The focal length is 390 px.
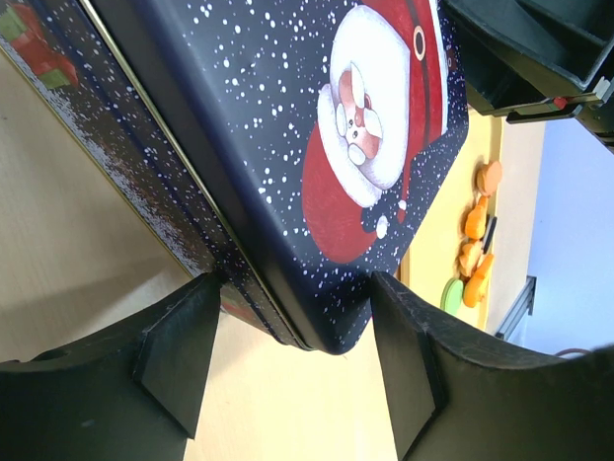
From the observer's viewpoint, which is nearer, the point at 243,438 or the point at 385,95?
the point at 385,95

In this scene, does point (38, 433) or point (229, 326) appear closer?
point (38, 433)

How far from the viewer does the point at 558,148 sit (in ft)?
2.226

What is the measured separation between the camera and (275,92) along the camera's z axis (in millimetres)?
96

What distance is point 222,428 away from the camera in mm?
198

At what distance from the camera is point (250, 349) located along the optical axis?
205 mm

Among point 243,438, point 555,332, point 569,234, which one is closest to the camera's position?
point 243,438

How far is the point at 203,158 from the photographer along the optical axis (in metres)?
0.091

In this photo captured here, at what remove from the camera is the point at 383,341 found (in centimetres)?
12.5

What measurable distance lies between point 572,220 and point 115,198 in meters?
0.797

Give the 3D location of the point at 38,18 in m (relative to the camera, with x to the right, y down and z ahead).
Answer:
(-0.062, -0.049, 0.089)

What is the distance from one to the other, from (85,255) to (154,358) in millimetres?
68

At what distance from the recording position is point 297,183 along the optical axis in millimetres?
105

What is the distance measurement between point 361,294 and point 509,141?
18.53 inches

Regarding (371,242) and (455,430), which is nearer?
(455,430)

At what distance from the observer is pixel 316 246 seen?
0.376 feet

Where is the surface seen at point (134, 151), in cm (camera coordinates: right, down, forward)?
(-4.7, -2.2, 10.6)

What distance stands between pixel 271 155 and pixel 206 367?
7.7 centimetres

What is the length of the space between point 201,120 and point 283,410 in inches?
7.99

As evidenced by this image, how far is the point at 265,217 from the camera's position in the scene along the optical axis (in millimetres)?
98

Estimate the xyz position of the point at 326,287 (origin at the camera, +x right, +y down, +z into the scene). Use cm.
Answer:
(0.6, 1.8, 12.1)

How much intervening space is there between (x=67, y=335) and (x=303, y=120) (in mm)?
110

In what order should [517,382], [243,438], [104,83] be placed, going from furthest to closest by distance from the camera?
[243,438] > [104,83] > [517,382]
